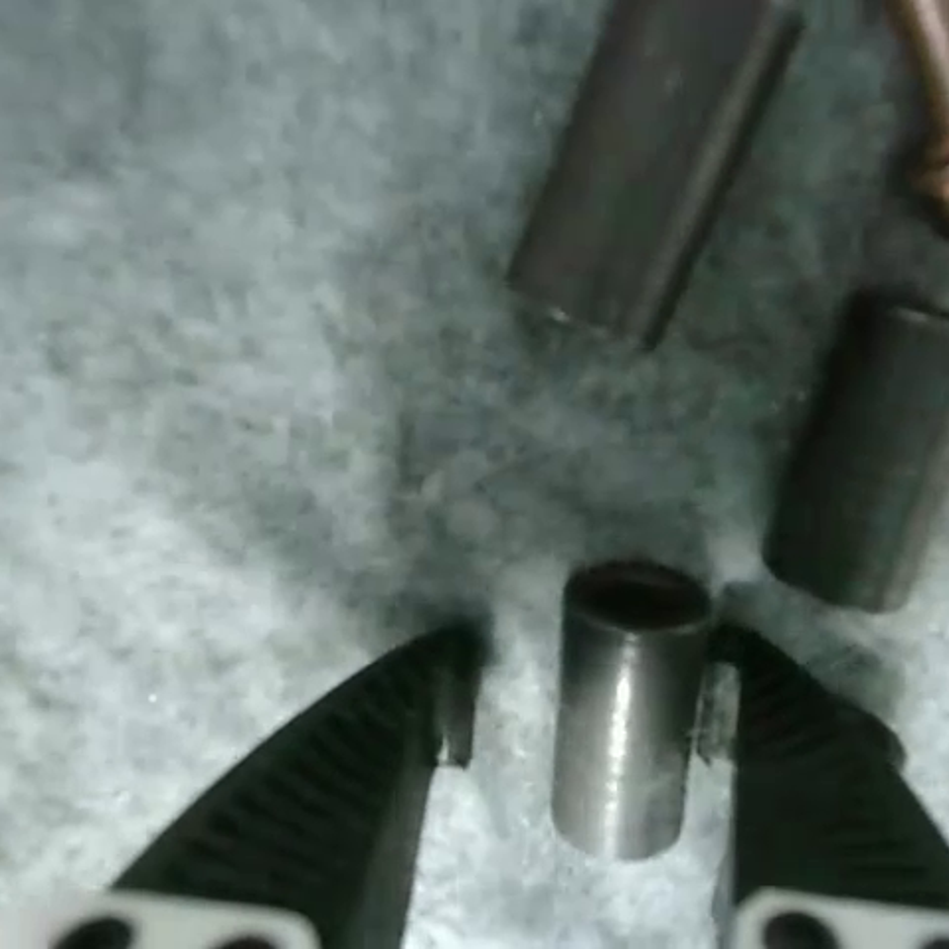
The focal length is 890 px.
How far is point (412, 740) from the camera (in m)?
0.103
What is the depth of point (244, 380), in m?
0.114
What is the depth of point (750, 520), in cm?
12.3
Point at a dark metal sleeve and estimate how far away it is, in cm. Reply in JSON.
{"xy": [631, 700], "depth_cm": 11.5}
